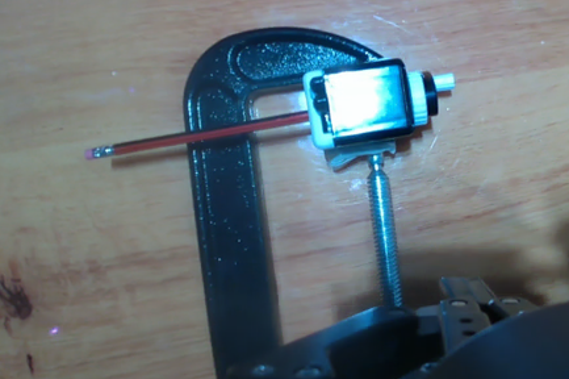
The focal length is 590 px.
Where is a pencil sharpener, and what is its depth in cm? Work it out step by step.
Location: (371, 100)
Edge pixels: (375, 61), (388, 140)
Size in the image = √((388 − 375)² + (140 − 61)²) = 80 px
Actual size ≈ 4.5 cm
Depth = focal length × actual size / size in the image = 590 × 4.5 / 80 = 33.2 cm
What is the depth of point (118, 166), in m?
0.413
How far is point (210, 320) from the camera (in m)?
0.402
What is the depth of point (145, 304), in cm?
41.2
